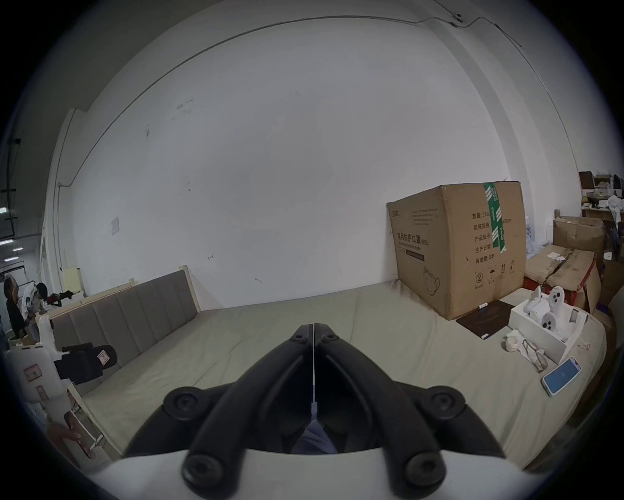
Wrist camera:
the depth at the point at (330,185)? No need to be exact.
1108 mm
Does the point at (261,267) appear closer to the camera than the point at (216,381) in this picture? (yes/no)
no
In the actual world, the point at (444,153) is how far from the point at (195,179)? No need to be exact.
1860 mm
